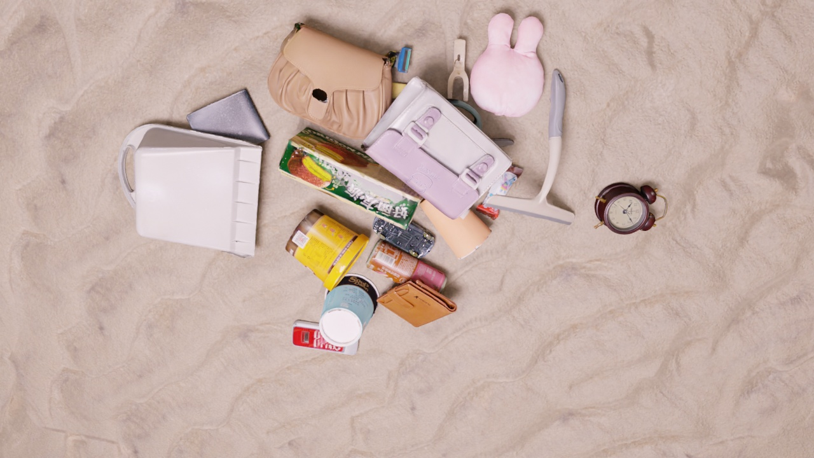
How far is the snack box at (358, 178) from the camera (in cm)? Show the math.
Edges: (286, 145), (417, 205)
Actual size: about 24.8 cm
Size in the image = sqrt((417 - 286)^2 + (205 - 145)^2) = 144 px
Focal length: about 580 px
Distance = focal length * actual size / size in the image = 580 * 24.8 / 144 = 99.9 cm
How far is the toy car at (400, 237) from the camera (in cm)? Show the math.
Edges: (374, 218), (431, 249)
Actual size: about 11.9 cm
Size in the image = sqrt((431 - 374)^2 + (249 - 218)^2) = 65 px
Distance = focal length * actual size / size in the image = 580 * 11.9 / 65 = 106.2 cm
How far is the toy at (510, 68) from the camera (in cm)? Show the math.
Edges: (505, 13), (506, 116)
Actual size: about 16.8 cm
Size in the image = sqrt((506 - 505)^2 + (116 - 13)^2) = 103 px
Distance = focal length * actual size / size in the image = 580 * 16.8 / 103 = 94.6 cm
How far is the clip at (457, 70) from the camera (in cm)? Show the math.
Edges: (463, 39), (460, 99)
Actual size: about 10.0 cm
Size in the image = sqrt((463 - 460)^2 + (99 - 39)^2) = 60 px
Distance = focal length * actual size / size in the image = 580 * 10.0 / 60 = 96.7 cm
